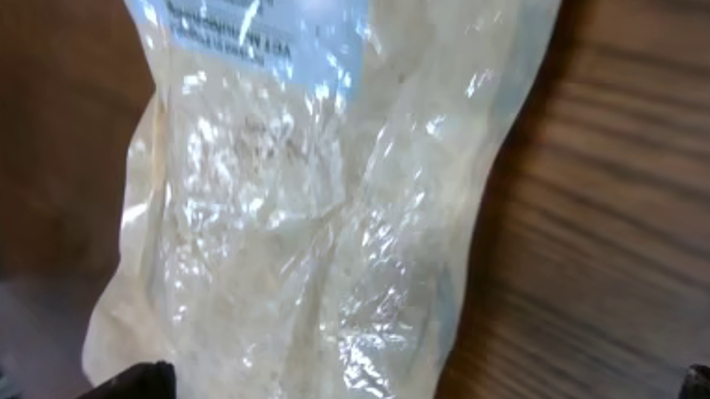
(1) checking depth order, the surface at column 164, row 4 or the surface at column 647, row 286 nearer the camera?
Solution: surface at column 647, row 286
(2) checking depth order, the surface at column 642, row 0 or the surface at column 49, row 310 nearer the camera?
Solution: surface at column 642, row 0
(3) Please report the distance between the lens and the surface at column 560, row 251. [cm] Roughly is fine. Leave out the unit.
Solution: 12
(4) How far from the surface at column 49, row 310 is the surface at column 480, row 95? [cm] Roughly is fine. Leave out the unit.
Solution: 40
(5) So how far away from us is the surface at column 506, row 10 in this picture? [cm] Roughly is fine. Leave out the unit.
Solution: 11
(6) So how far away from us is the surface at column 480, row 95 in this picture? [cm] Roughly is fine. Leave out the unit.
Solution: 12
